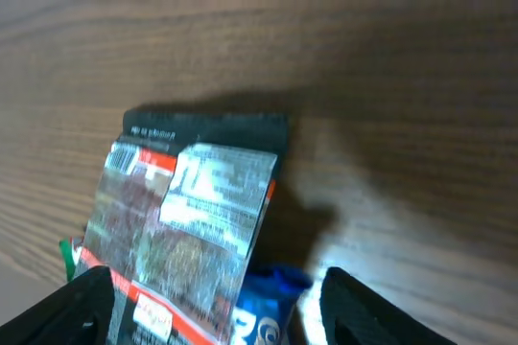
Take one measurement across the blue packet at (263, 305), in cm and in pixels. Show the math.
Actual size ~ 2.2 cm
Edge pixels: (239, 298), (291, 314)
Apparent size = sqrt((291 - 239)**2 + (314 - 298)**2) = 54 px
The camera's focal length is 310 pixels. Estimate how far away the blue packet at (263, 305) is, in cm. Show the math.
Distance = focal length * actual size / apparent size = 310 * 2.2 / 54 = 12.6 cm
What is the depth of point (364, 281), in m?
0.135
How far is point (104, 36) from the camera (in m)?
0.203
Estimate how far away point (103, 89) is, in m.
0.206
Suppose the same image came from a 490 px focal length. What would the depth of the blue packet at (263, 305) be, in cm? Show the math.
Distance = focal length * actual size / apparent size = 490 * 2.2 / 54 = 20.0 cm
